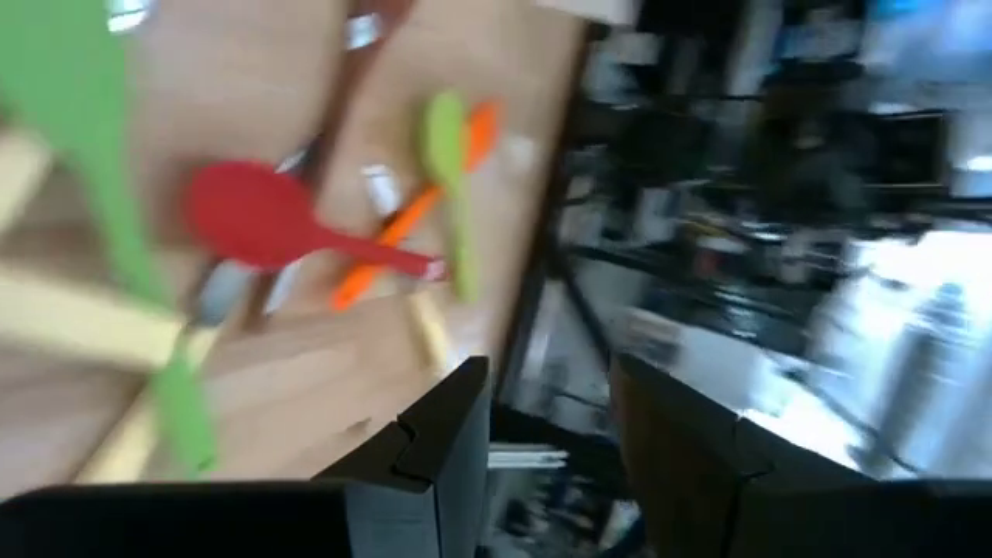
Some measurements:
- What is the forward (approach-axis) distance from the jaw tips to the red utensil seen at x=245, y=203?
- In the pointing direction, the distance still to close between the jaws and the red utensil seen at x=245, y=203 is 9.9 cm.
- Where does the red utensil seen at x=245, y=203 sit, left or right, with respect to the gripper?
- To line up with the red utensil seen at x=245, y=203, the gripper must shift left.
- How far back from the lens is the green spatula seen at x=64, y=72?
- The camera is separated from the green spatula seen at x=64, y=72 by 13.3 cm.
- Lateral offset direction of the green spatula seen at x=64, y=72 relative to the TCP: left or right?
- To bring the tool in line with the green spatula seen at x=64, y=72, nudge it left.
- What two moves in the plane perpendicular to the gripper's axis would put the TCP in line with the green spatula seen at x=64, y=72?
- Aligning the claw with the green spatula seen at x=64, y=72 in the end effector's frame takes 12.7 cm to the left and 6.3 cm up.
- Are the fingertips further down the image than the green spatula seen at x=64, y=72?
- Yes.
